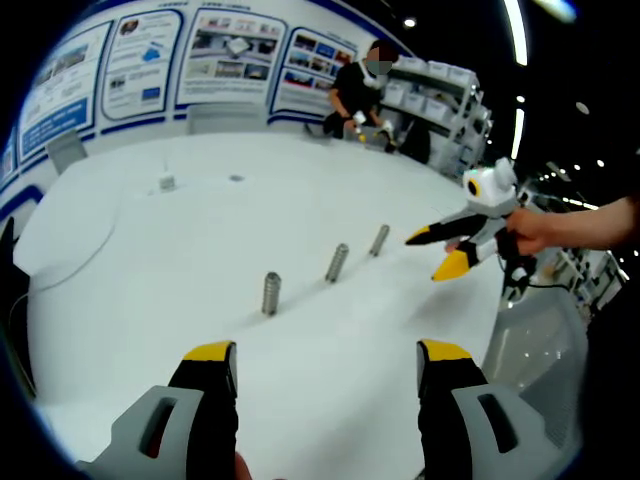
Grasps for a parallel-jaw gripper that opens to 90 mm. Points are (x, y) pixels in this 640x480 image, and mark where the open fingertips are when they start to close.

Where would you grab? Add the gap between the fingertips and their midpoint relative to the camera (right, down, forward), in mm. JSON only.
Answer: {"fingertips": [[332, 253], [341, 278]], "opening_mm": 44, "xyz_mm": [17, 26, 267]}

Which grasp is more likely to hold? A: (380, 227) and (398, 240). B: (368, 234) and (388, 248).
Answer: B

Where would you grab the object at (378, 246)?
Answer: [[364, 231], [395, 251]]

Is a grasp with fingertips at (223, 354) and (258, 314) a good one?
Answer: No

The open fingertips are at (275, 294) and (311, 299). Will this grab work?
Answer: No

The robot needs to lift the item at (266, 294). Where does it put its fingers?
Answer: [[253, 294], [289, 299]]

